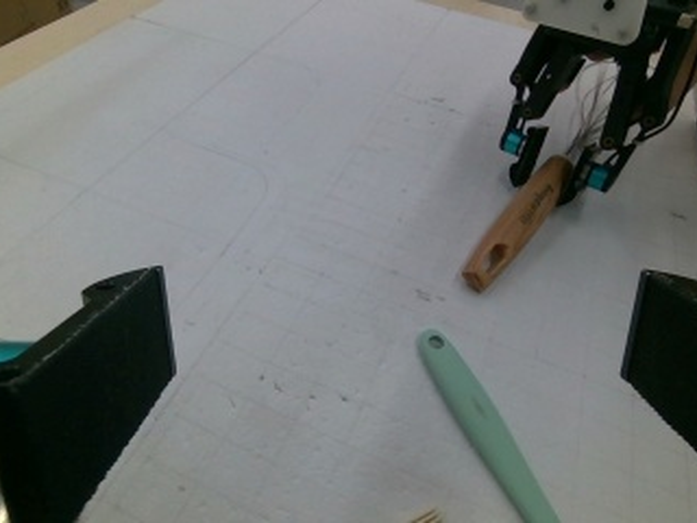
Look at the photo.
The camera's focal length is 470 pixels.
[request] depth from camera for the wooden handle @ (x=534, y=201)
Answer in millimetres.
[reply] approximately 287 mm
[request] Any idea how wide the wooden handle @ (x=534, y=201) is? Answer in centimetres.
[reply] approximately 2 cm
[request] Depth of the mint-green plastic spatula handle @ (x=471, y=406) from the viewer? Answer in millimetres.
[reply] approximately 213 mm
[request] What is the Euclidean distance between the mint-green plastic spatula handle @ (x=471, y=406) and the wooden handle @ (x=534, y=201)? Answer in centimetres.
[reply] approximately 14 cm
